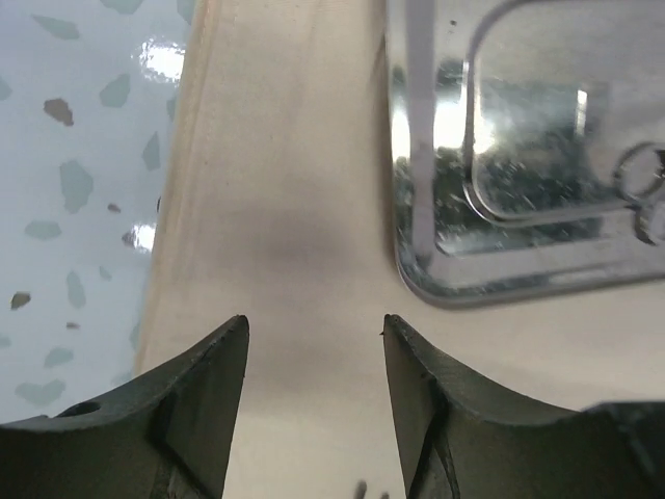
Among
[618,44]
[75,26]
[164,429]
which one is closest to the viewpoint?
[164,429]

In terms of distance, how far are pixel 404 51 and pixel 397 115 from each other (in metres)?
0.024

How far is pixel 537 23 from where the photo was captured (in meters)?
0.159

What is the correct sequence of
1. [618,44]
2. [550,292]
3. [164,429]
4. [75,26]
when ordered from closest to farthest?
[164,429] < [75,26] < [618,44] < [550,292]

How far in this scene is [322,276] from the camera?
7.31 inches

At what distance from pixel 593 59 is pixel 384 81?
0.089 metres

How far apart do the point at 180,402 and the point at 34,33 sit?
0.148 metres

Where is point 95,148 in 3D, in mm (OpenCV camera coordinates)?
(-97, -41, 159)

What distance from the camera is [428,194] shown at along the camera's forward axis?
0.177m

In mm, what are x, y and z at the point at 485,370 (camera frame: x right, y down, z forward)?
(78, 63, 216)

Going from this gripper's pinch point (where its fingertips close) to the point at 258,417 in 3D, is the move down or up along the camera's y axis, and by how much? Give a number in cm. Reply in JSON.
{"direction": "down", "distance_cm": 6.0}

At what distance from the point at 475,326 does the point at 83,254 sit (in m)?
0.186

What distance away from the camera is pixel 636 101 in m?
0.174

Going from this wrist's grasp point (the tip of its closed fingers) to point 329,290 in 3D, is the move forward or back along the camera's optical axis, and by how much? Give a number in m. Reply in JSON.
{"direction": "forward", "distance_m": 0.040}

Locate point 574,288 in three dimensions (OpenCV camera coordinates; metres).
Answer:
(0.119, 0.018, 0.204)

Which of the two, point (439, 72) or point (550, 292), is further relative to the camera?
point (550, 292)

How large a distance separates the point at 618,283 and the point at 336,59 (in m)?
0.178

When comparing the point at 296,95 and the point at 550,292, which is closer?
the point at 296,95

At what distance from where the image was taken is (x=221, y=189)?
0.169 m

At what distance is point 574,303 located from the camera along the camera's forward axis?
20.9 cm

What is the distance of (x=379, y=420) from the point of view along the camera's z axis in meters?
0.217

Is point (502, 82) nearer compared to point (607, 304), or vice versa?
point (502, 82)

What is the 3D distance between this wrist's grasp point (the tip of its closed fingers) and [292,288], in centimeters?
4.1

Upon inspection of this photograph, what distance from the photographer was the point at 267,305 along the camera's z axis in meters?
0.188

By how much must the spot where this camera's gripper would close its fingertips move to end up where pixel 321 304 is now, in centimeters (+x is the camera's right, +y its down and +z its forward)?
(0.0, 0.0, 4.2)

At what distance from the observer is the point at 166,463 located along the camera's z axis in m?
0.073

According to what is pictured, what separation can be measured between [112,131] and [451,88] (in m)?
0.136
